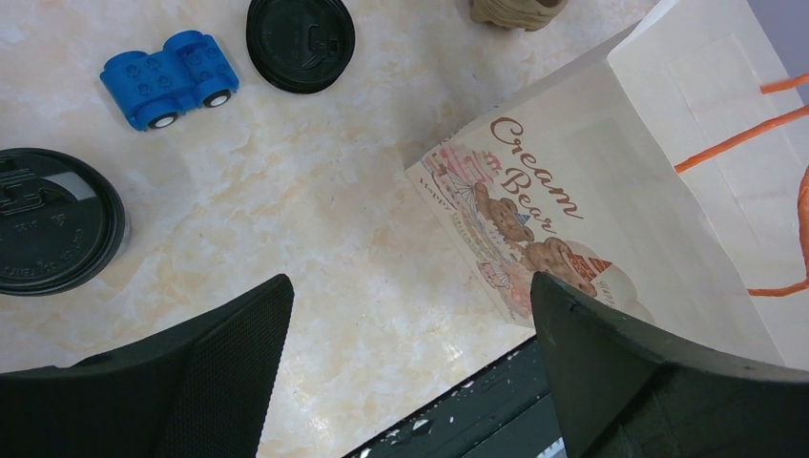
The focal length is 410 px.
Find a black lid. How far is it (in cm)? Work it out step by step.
Pixel: (299, 29)
Endpoints: (247, 46), (353, 46)
Apparent size = 353 - 247 = 106 px
Actual size ≈ 9.2 cm
Distance = focal length · actual size / apparent size = 410 · 9.2 / 106 = 35.6 cm
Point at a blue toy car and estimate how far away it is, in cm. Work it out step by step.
Pixel: (164, 83)
Endpoints: (115, 100), (225, 58)
Apparent size = √((225 - 115)² + (100 - 58)²) = 118 px
Actual size ≈ 9.4 cm
Distance = focal length · actual size / apparent size = 410 · 9.4 / 118 = 32.7 cm
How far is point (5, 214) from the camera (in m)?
0.24
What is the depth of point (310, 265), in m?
0.40
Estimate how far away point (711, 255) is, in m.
0.21
